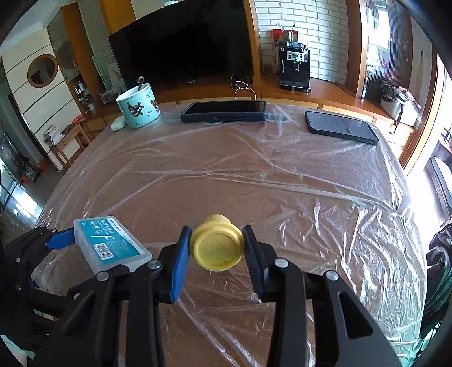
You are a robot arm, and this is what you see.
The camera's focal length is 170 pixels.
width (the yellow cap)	3.5 cm
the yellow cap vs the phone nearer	the yellow cap
